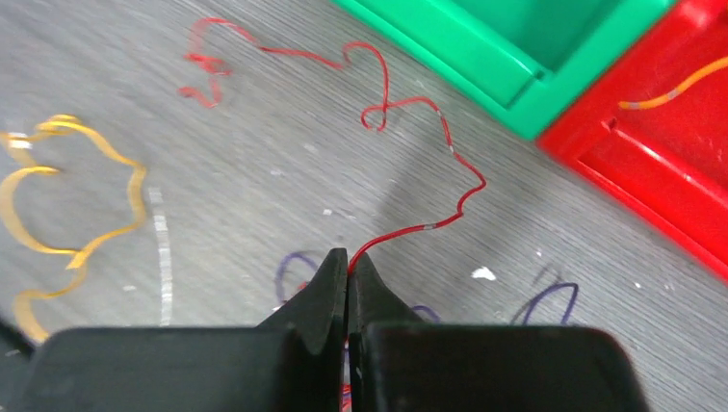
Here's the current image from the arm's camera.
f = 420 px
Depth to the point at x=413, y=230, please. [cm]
20.8 cm

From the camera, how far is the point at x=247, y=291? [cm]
22.5 cm

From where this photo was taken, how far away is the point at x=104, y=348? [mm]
32 mm

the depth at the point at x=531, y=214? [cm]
19.8 cm

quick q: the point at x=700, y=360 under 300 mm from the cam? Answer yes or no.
yes

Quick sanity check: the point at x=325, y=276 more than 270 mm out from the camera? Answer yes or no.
no

